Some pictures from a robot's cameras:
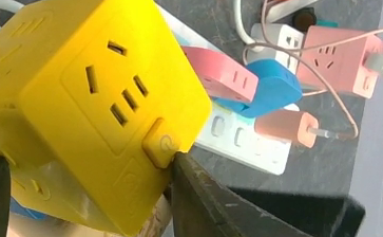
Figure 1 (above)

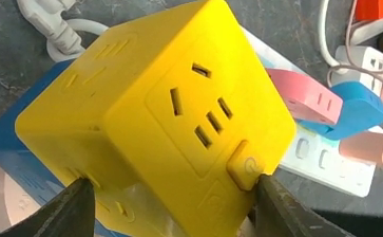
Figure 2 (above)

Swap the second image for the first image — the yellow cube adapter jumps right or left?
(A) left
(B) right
(A) left

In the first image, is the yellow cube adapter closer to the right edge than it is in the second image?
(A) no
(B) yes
(A) no

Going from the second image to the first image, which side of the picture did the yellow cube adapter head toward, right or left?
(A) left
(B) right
(A) left

